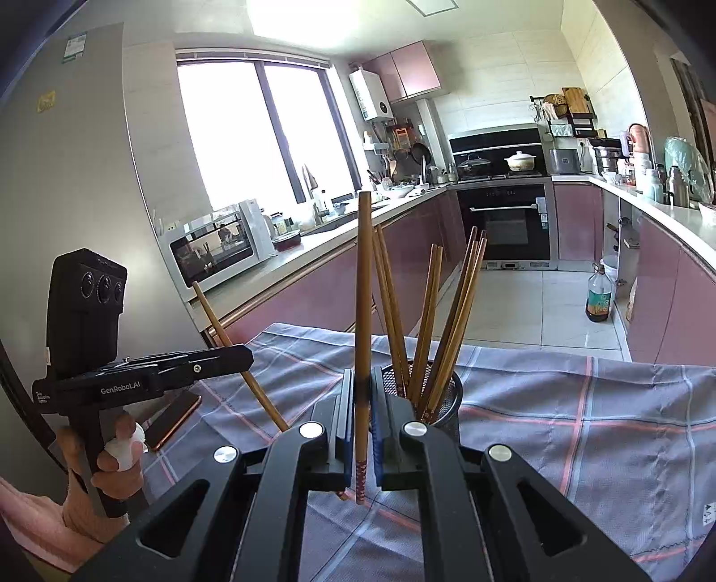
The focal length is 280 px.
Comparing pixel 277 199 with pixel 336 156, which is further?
pixel 336 156

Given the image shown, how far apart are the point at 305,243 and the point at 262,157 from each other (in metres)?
0.890

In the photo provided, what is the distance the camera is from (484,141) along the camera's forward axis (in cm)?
199.3

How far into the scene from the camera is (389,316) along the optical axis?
242 millimetres

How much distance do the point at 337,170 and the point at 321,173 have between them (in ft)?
0.676

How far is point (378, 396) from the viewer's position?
0.100 meters

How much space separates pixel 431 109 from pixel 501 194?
1.199m

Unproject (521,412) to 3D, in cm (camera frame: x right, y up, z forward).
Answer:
(17.9, -11.3, 25.2)

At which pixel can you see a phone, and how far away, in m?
[172, 419], 0.399 m

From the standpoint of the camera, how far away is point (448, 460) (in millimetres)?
65

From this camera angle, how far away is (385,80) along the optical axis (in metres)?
2.004

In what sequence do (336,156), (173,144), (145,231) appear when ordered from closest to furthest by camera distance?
(145,231), (173,144), (336,156)

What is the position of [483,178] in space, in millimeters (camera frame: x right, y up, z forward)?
(1036, 1097, 1936)

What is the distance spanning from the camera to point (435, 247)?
243 mm

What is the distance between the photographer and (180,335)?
53.0cm

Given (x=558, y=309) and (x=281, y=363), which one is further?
(x=558, y=309)

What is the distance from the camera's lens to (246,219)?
34.76 inches

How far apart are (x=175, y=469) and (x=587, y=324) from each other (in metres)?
1.909
